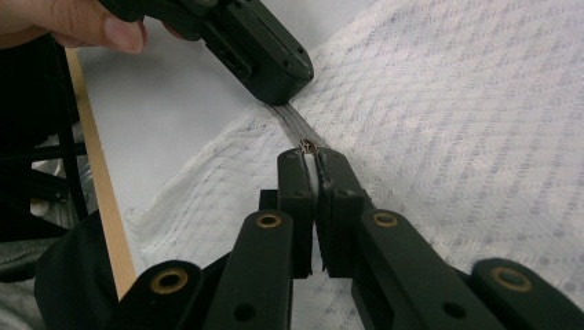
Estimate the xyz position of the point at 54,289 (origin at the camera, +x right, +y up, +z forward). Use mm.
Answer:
(-147, -78, 184)

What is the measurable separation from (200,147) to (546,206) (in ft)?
0.45

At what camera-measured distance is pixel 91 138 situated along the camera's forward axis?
0.667 feet

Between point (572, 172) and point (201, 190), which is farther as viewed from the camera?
point (201, 190)

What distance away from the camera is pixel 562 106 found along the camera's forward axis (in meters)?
0.09

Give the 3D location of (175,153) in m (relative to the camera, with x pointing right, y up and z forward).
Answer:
(-0.061, 0.006, 0.158)

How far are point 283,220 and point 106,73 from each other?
0.21 meters

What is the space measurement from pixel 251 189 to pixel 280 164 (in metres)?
0.03

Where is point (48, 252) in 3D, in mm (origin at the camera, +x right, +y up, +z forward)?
(-172, -62, 210)

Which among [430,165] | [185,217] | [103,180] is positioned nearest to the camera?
[430,165]

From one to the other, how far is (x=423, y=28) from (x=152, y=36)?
180 millimetres

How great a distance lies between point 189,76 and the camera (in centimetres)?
17.8

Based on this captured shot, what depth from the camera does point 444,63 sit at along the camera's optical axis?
0.373ft

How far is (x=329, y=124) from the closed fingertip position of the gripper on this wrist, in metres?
0.03

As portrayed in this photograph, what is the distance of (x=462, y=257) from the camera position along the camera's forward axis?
0.09 meters

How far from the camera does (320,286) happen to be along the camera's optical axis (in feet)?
0.30

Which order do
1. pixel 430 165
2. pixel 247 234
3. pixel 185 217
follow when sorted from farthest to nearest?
pixel 185 217
pixel 430 165
pixel 247 234

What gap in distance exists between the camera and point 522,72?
10.1 cm

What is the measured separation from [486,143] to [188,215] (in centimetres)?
12.1

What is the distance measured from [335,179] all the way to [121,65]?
203 mm

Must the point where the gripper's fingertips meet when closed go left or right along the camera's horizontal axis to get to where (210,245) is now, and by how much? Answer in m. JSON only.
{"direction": "left", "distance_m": 0.039}

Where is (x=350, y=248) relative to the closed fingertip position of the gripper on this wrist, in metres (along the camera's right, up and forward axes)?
(0.006, -0.015, -0.036)

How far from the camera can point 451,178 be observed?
9.8 cm

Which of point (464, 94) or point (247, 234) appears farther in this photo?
point (464, 94)

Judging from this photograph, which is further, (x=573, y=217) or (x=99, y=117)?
(x=99, y=117)

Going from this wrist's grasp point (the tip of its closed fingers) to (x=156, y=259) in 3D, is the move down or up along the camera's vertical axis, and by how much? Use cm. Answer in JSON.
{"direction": "down", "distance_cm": 3.6}

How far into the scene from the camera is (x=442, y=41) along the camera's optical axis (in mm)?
117
